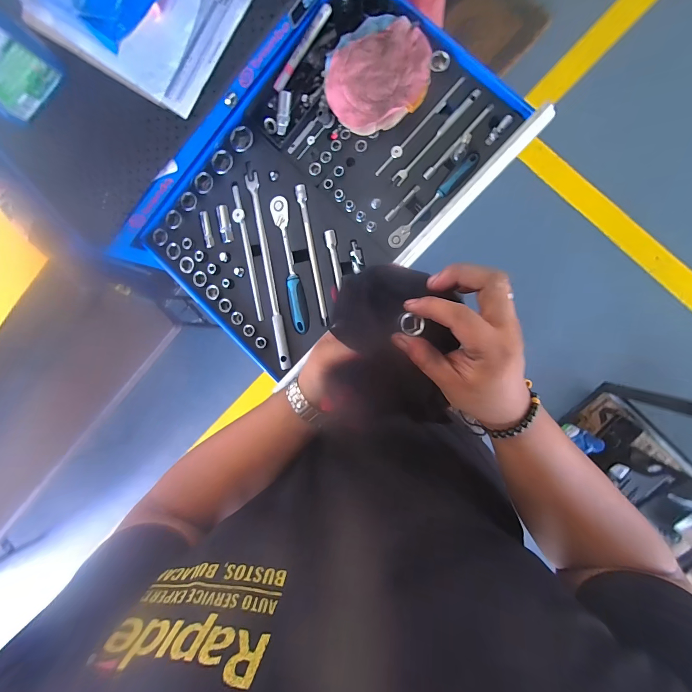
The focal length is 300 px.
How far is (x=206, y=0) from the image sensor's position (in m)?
0.45

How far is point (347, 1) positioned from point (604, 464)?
5.017 ft

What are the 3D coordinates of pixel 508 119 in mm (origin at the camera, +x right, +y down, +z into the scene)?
(251, -351, 469)

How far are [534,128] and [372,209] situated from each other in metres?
0.26

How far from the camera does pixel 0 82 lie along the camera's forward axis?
1.520 ft

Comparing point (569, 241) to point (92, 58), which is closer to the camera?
point (92, 58)

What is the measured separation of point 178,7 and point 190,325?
4.086 ft

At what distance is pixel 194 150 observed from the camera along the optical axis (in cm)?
50.5

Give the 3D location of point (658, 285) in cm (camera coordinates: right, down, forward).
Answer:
(117.7, -23.2, 114.0)

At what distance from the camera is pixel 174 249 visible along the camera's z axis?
1.862 feet

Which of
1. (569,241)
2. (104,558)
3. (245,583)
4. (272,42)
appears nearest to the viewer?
(245,583)

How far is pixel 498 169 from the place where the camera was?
45.6 centimetres

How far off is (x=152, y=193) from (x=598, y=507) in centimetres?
71.8

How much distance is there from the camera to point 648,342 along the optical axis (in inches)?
46.15

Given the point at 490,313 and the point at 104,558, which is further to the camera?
the point at 104,558

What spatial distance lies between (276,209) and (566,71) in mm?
1462

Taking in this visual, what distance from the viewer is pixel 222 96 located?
0.47 meters

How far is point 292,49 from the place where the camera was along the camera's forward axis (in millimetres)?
507

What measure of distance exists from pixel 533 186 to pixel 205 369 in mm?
1926

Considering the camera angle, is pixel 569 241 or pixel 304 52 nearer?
pixel 304 52

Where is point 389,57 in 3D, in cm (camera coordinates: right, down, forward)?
(6.6, -44.9, 47.1)

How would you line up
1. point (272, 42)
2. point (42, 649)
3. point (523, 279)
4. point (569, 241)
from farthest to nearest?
point (523, 279) → point (569, 241) → point (272, 42) → point (42, 649)

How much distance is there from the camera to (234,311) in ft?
1.83
